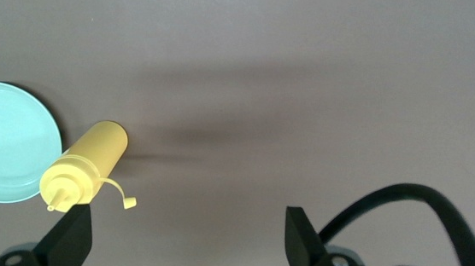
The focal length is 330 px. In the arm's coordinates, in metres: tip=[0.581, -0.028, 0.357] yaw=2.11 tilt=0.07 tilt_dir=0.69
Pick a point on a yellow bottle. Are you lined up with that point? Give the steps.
Yellow bottle: pixel (71, 182)
Where the gripper would land: (201, 89)
Gap right in the picture ≈ -0.141 m
Gap up in the picture ≈ -0.072 m
Picture right, in the arm's axes = (cos(yaw), sin(yaw)) = (cos(2.11), sin(2.11)) = (-0.513, 0.858)
Picture up, in the arm's axes = (-sin(yaw), cos(yaw)) = (-0.858, -0.513)
Move = gap right × picture right + gap up × picture up = -0.141 × (-0.513, 0.858) + (-0.072) × (-0.858, -0.513) = (0.134, -0.084) m
Goal = tip + move = (0.581, -0.028) + (0.134, -0.084) = (0.715, -0.112) m
Distance to move = √(0.134² + (-0.084)²) = 0.158 m
Lined up (within 0.02 m)? 0.158 ≥ 0.02, so no
